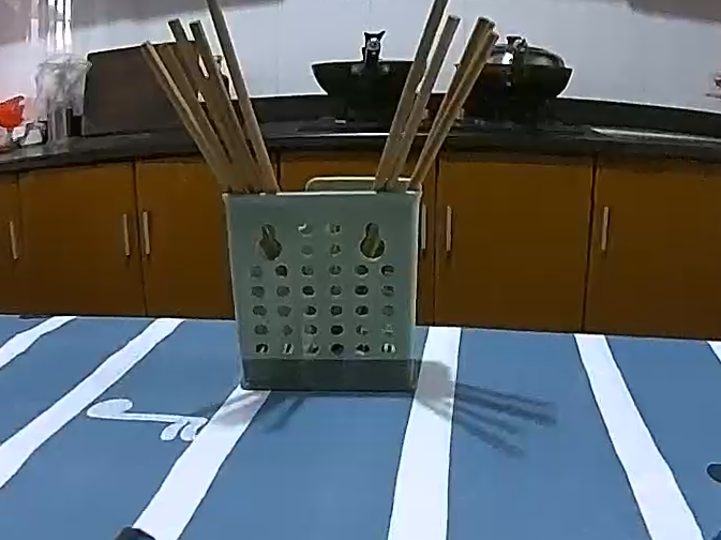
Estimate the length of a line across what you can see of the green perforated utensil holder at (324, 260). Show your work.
Actual size ~ 12.9 cm
Opposite edges: (233, 282), (416, 284)
Size in the image = sqrt((416 - 233)**2 + (284 - 282)**2) = 183 px
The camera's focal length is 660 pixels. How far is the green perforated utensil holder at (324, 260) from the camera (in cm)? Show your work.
Depth = focal length * actual size / size in the image = 660 * 12.9 / 183 = 46.5 cm
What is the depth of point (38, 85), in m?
1.822
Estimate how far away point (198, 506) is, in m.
0.331
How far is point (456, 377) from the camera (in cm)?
50.7
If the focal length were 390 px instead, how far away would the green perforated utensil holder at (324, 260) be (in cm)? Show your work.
Depth = focal length * actual size / size in the image = 390 * 12.9 / 183 = 27.5 cm
